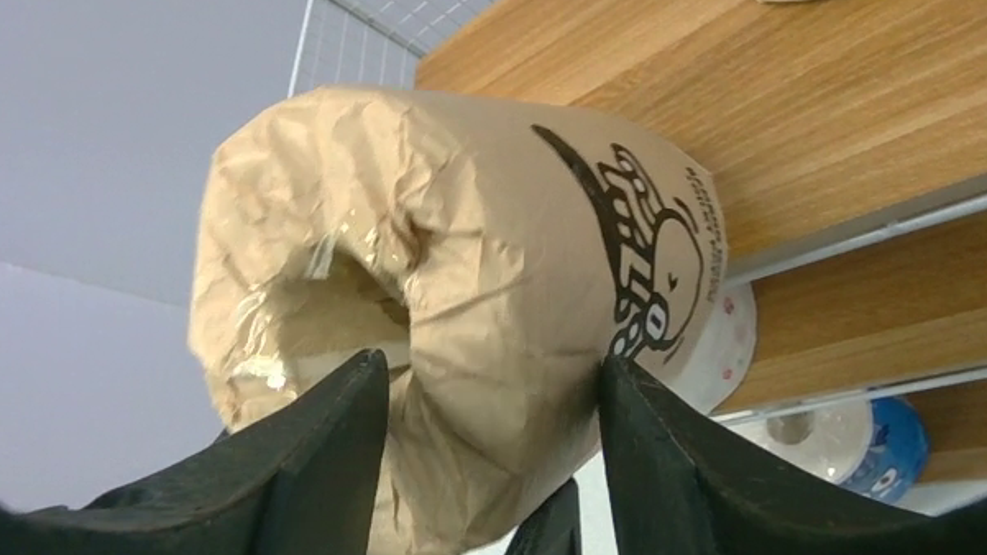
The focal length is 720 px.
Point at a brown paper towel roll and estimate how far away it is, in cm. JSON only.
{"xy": [473, 233], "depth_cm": 12.5}
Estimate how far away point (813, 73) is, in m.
0.212
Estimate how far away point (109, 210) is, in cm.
74.3
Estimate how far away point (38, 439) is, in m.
0.759
